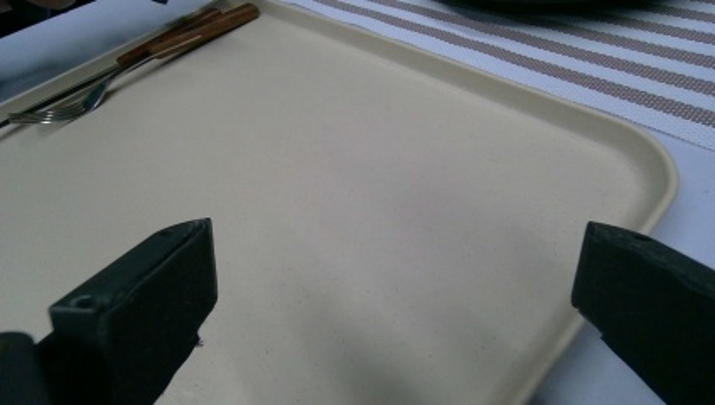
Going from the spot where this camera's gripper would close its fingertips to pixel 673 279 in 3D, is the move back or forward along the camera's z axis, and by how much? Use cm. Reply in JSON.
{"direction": "back", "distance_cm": 4.8}

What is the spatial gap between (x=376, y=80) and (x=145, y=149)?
5.93 inches

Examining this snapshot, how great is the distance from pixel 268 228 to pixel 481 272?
95 mm

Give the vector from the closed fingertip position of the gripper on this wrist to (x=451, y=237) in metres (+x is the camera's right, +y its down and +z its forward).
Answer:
(0.030, 0.008, 0.037)

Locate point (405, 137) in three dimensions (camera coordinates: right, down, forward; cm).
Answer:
(2.5, -3.4, 19.1)

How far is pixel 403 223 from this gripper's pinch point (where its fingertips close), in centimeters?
4.7

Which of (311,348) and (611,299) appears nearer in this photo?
(611,299)

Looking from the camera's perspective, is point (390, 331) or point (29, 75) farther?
point (29, 75)

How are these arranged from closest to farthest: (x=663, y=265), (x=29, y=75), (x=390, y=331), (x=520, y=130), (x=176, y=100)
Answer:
(x=663, y=265) → (x=390, y=331) → (x=520, y=130) → (x=176, y=100) → (x=29, y=75)

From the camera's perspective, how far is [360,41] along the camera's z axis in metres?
0.25

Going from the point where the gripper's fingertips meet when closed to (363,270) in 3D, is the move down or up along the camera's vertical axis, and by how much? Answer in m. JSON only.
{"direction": "down", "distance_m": 0.021}

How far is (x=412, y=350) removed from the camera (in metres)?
0.12

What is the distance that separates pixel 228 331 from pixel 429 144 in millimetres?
125

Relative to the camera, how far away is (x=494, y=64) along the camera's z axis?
0.22 metres

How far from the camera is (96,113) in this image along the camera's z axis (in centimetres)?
26.8

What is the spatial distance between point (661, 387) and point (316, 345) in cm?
9.8

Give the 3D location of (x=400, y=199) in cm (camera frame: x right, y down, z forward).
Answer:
(2.0, -0.1, 16.6)

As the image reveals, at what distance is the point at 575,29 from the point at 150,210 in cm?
27.4

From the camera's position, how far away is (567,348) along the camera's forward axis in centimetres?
11.0

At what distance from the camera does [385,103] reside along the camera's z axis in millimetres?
211

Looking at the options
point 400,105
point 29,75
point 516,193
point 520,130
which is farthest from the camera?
point 29,75

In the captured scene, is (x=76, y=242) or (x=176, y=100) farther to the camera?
(x=176, y=100)

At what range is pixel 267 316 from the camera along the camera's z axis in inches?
5.64

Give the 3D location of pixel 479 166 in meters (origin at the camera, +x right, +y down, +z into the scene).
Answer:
(0.057, -0.017, 0.170)

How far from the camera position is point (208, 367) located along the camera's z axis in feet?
0.44

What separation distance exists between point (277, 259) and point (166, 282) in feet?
0.31

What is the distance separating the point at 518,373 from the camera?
11.5 cm
